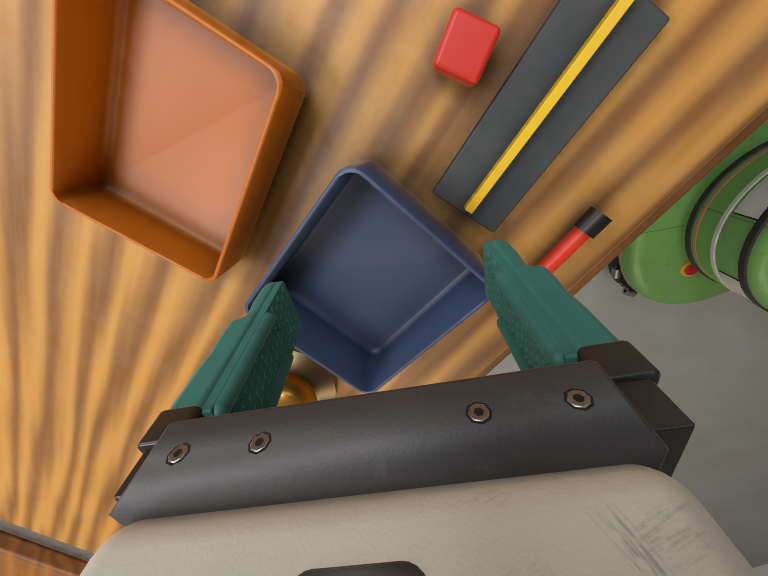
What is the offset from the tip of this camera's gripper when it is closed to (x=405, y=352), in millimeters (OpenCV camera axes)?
(21, 68, 171)

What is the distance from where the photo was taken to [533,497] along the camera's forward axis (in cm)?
4.4

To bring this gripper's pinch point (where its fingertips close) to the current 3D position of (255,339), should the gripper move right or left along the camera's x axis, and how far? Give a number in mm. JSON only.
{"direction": "left", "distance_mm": 48}

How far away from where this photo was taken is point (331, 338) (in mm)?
356

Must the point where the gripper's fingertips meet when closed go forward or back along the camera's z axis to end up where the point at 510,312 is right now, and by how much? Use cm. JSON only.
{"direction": "back", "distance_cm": 3.8}

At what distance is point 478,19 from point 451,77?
36mm

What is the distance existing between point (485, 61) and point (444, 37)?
1.29 inches

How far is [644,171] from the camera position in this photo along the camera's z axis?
0.872 ft

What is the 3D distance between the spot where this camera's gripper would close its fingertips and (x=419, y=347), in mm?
166

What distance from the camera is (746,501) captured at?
67.52 inches

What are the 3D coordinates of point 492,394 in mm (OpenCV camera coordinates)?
(21, 21, 61)

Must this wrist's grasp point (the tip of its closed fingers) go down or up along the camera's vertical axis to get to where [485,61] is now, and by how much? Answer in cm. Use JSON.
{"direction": "up", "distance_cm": 15.9}

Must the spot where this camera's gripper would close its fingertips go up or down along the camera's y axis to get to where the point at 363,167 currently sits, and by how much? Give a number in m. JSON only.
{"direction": "up", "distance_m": 0.090}

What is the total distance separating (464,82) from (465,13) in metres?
0.039

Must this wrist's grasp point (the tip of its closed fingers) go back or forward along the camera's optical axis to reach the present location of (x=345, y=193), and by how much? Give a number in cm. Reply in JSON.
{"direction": "forward", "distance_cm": 14.5}

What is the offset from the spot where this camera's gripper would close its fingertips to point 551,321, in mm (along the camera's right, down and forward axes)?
(47, 10, -64)

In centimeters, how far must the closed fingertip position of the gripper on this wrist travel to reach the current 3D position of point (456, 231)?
18.0

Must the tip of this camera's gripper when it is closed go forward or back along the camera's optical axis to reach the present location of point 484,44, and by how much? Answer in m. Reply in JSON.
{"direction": "forward", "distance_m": 0.061}

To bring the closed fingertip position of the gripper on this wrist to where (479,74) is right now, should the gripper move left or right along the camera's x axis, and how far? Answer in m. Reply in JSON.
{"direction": "right", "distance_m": 0.067}

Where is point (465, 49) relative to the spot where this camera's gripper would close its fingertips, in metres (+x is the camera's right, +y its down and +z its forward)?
(0.056, -0.165, 0.064)
